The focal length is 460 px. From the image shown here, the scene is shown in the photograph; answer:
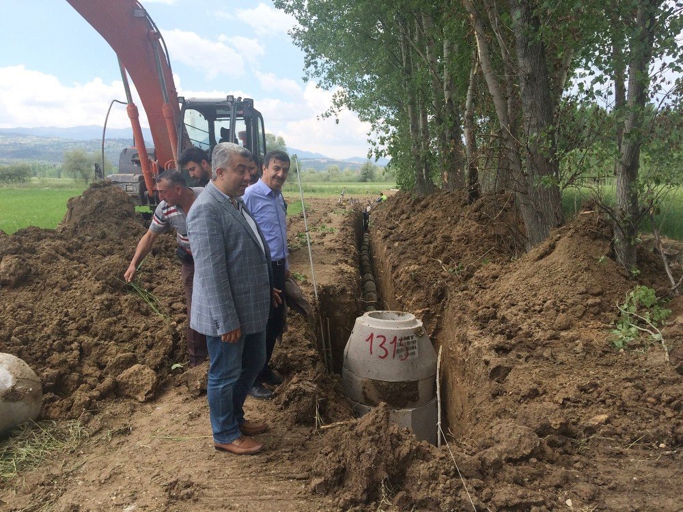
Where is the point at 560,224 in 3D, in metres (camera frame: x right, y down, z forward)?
(2.62, -0.38, 5.48)

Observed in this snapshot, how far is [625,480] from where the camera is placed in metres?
2.55

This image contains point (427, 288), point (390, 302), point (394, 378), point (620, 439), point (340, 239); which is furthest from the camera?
point (340, 239)

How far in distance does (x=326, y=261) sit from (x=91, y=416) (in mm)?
5745

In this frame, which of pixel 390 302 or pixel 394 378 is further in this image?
pixel 390 302

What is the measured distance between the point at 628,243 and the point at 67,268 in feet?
20.6

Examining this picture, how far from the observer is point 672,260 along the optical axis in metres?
4.89

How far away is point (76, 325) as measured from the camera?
186 inches

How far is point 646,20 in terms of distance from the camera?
13.0ft

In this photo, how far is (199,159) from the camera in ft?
14.7

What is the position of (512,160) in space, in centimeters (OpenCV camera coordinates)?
(215, -121, 577)

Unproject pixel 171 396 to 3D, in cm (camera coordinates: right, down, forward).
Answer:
(-152, 126, 411)

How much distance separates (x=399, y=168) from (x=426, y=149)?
4.54 feet

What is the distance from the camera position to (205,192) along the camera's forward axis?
9.47 ft

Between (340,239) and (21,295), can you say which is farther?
(340,239)

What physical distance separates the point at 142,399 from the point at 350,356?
2.27m

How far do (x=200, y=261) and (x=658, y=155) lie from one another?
151 inches

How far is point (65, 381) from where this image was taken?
409 centimetres

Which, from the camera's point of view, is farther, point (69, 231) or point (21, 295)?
point (69, 231)

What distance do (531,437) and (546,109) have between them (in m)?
3.81

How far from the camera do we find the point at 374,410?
318cm

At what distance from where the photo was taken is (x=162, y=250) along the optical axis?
728 cm

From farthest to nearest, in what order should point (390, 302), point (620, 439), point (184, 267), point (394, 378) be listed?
point (390, 302) > point (394, 378) > point (184, 267) > point (620, 439)
